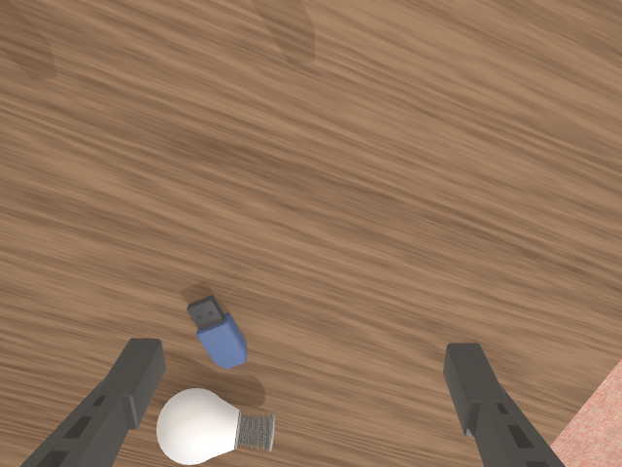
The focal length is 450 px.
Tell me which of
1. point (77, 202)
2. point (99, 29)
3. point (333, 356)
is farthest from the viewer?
point (333, 356)

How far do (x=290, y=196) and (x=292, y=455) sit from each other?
14.6 centimetres

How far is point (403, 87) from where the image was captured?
167 millimetres

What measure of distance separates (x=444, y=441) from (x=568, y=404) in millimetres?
65

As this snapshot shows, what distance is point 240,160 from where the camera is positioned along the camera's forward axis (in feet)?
0.578

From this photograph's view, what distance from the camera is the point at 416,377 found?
0.223m

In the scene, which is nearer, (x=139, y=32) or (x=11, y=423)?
(x=139, y=32)

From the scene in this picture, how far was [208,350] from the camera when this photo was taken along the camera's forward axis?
200 millimetres

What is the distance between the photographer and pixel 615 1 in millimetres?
157

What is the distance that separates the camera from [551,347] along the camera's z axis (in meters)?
0.218

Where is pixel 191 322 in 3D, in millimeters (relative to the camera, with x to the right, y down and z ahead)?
(-54, 40, 206)

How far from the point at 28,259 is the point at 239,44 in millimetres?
125

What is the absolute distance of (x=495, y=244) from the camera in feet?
0.637

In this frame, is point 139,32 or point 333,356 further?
point 333,356

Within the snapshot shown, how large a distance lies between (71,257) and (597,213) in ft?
0.724

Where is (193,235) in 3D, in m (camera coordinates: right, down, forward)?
(-0.049, 0.001, 0.189)

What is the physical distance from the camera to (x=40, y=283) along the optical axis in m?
0.196
